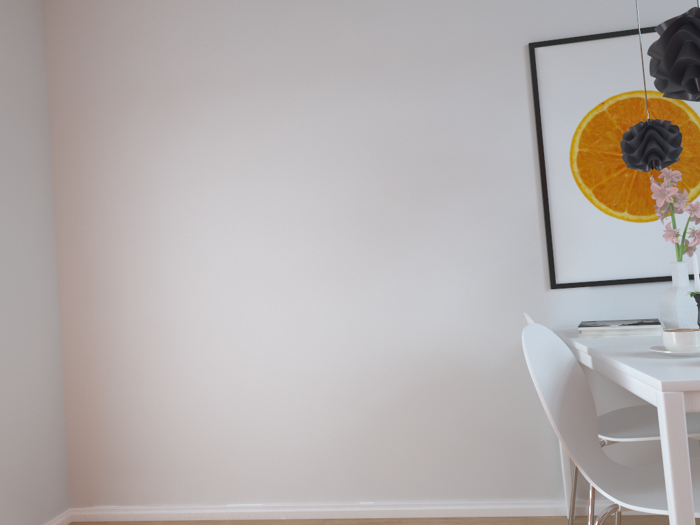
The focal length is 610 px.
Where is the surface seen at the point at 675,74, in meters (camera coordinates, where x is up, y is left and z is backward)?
(0.54, -1.04, -1.82)

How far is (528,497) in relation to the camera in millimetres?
2541

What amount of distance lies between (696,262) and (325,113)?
62.3 inches

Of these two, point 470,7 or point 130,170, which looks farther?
point 130,170

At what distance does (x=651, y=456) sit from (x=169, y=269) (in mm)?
2226

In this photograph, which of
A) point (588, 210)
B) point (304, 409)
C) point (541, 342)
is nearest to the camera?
point (541, 342)

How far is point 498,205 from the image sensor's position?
2.60 meters

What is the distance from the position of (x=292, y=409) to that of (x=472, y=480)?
0.83 m

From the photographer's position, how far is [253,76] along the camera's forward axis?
9.18 feet

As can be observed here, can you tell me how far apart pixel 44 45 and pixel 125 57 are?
44 centimetres

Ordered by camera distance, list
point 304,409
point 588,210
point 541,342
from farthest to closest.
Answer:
point 304,409 > point 588,210 > point 541,342

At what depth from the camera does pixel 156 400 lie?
282 cm

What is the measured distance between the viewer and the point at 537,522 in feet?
8.04

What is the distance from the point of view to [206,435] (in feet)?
9.11

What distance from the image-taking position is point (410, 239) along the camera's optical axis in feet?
8.72

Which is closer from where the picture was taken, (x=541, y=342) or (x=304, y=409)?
(x=541, y=342)

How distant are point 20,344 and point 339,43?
6.34 ft

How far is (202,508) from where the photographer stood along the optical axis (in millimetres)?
2759

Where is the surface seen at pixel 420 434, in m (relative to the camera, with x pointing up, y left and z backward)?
(-0.77, -0.38, -2.62)

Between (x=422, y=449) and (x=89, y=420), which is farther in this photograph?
(x=89, y=420)

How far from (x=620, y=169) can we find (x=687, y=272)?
1.92 feet

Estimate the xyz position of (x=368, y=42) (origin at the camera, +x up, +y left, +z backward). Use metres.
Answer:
(0.96, -0.16, -2.72)

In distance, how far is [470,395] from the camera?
259 cm
